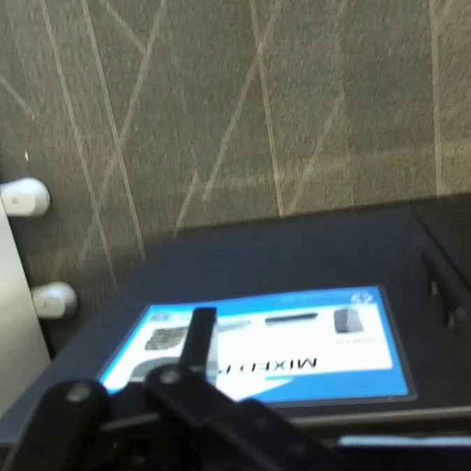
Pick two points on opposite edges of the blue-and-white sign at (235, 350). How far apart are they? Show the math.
Physical size: about 28.3 cm
Edges: (113, 358), (394, 341)
Size in pixels = sqrt((394 - 113)^2 + (358 - 341)^2) = 282 px
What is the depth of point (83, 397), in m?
0.10
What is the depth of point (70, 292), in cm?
113.0
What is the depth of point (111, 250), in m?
1.11
